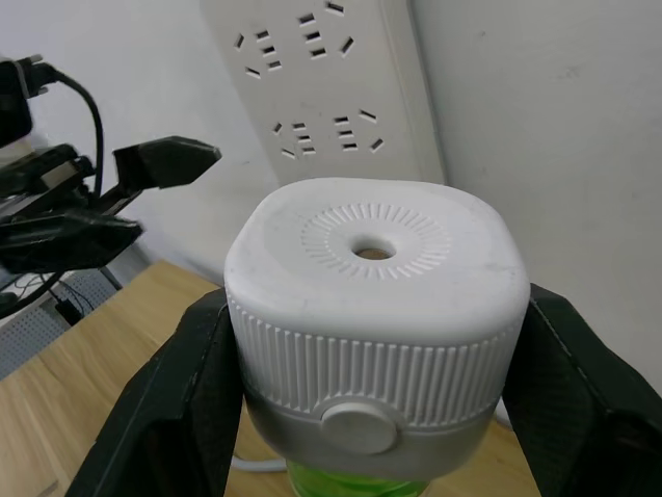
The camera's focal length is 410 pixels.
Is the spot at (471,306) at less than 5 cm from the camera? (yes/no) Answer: no
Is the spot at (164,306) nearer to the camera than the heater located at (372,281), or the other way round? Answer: The heater located at (372,281) sits closer.
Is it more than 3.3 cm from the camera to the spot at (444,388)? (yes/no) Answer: yes
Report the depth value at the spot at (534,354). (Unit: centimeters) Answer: Depth: 7.5 cm.
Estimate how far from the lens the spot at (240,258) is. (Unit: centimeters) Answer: 7.4 cm or so.
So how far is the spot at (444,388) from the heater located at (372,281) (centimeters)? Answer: Somewhere around 2.1 cm.
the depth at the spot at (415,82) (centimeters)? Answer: Estimated at 15.3 cm.
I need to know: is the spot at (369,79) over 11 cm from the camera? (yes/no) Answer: yes
